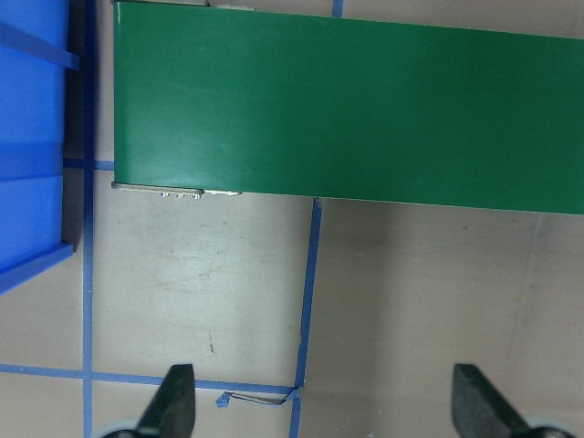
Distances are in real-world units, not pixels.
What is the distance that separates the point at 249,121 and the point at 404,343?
30.6 centimetres

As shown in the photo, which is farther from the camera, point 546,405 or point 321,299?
point 546,405

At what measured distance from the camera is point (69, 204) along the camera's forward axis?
453 mm

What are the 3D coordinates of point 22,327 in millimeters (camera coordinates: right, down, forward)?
(-316, 123, 483)

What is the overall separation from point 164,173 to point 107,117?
114 millimetres

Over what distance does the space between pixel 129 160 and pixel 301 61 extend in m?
0.174

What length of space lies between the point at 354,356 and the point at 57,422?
0.367 m

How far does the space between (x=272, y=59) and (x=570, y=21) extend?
0.987 ft

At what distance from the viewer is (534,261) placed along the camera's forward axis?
0.472 m

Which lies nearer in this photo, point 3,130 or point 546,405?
point 3,130

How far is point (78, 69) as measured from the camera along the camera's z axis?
1.389ft

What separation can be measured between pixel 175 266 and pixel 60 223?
12.7cm

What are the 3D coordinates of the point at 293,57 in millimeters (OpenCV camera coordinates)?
(-5, -141, 370)

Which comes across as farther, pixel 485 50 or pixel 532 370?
pixel 532 370

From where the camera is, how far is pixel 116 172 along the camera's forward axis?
0.377 metres

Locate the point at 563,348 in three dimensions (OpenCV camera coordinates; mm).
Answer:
(309, 151, 497)

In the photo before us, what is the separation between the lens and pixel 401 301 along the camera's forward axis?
0.481 m

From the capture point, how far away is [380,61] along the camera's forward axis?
0.373 meters

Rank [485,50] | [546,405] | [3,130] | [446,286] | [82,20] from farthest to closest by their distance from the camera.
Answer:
[546,405] > [446,286] > [82,20] > [485,50] > [3,130]

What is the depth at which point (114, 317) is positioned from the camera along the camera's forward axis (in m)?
0.482

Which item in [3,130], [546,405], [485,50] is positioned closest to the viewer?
[3,130]

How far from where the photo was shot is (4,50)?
32.6 centimetres

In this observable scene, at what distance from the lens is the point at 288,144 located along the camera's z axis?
380 millimetres
